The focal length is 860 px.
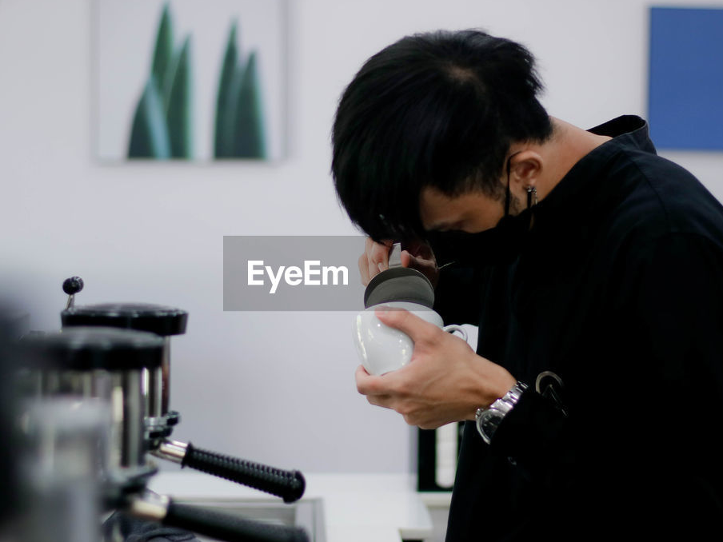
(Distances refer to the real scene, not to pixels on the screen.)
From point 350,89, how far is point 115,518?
567 mm

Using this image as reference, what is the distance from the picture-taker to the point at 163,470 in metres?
2.32

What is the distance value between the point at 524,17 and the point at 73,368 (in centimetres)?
202

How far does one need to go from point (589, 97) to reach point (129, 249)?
4.32ft

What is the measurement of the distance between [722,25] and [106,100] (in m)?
1.67

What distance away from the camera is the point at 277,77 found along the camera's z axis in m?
2.31

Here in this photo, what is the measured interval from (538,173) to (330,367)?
1.37 metres

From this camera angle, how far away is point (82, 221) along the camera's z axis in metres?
2.32

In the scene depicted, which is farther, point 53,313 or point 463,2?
point 463,2

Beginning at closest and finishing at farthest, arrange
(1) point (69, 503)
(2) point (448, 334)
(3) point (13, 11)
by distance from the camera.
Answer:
(1) point (69, 503)
(2) point (448, 334)
(3) point (13, 11)

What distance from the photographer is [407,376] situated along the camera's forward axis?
3.74ft

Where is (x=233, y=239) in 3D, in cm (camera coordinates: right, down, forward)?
(-35, -9, 234)

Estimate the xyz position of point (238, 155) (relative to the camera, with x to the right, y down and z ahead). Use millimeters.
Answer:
(-328, -309, 2312)

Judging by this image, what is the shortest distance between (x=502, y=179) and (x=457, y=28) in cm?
134

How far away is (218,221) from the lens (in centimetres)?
233

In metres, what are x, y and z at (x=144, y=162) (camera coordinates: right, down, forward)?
(-0.58, -0.29, 2.31)

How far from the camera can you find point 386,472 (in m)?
2.41

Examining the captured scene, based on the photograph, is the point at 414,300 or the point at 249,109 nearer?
the point at 414,300

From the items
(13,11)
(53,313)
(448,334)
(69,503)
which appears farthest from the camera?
(13,11)

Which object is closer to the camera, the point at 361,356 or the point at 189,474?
the point at 361,356

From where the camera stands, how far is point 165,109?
2298mm

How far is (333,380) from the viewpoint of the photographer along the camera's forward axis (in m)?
2.39

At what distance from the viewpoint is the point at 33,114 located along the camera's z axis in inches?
90.5
